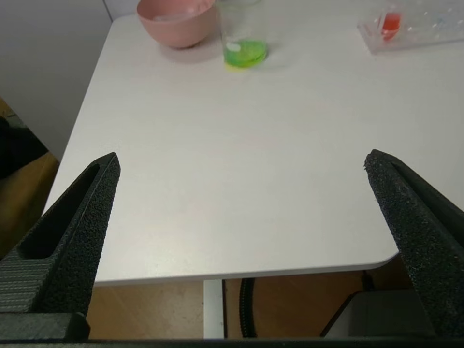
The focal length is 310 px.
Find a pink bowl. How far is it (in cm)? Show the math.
Location: (174, 27)
Edges: (142, 24), (215, 24)
Apparent span = 215 − 142 = 73 px
Real span ≈ 12.8 cm
Depth = focal length × real span / apparent span = 310 × 12.8 / 73 = 54.4 cm
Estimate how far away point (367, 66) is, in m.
0.475
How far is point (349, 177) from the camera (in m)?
0.373
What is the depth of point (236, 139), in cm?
43.1
